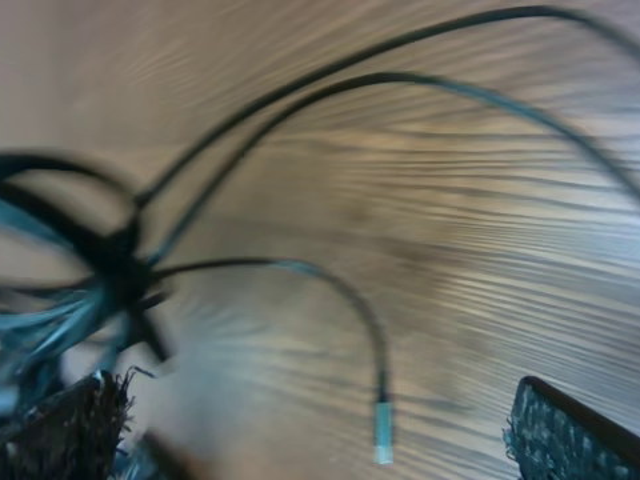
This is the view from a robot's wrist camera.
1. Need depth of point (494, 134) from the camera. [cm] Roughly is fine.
about 23 cm
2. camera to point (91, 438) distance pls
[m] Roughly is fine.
about 0.08 m
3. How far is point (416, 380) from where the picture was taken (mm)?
about 271 mm
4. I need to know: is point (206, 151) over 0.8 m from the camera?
no
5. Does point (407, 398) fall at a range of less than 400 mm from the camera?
yes
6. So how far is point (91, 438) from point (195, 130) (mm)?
about 430 mm
